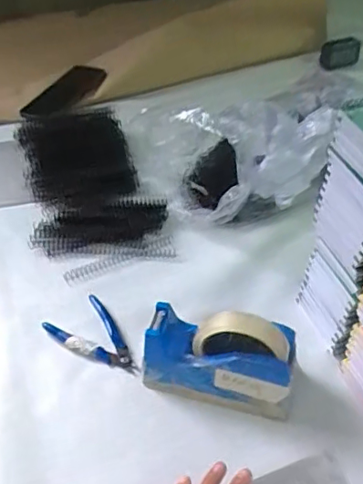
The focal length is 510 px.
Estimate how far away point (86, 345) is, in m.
0.59
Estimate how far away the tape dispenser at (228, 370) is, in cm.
53.2
